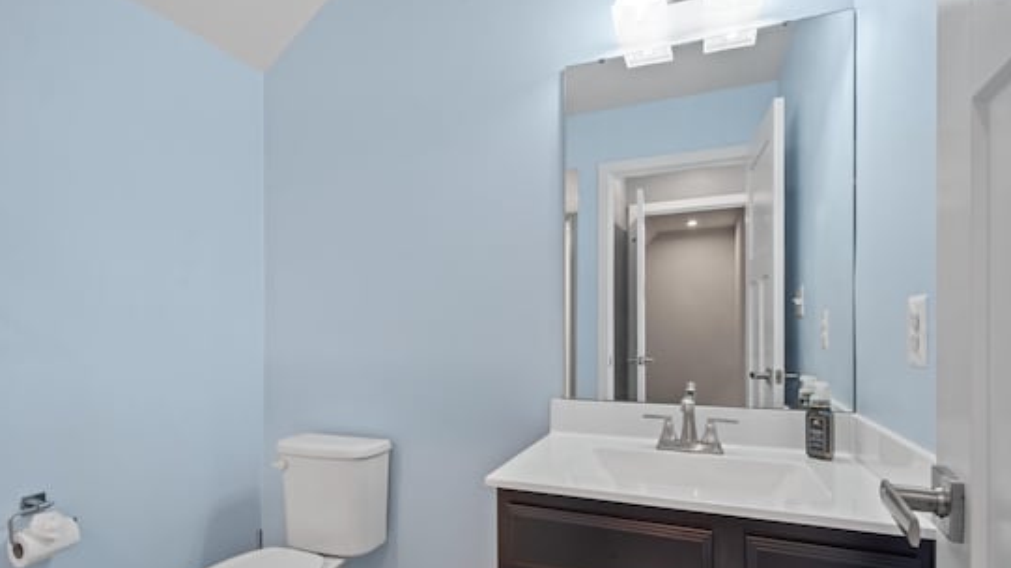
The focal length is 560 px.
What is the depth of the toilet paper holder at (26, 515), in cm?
150.4
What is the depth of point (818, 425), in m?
1.375
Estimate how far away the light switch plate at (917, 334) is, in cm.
99.6
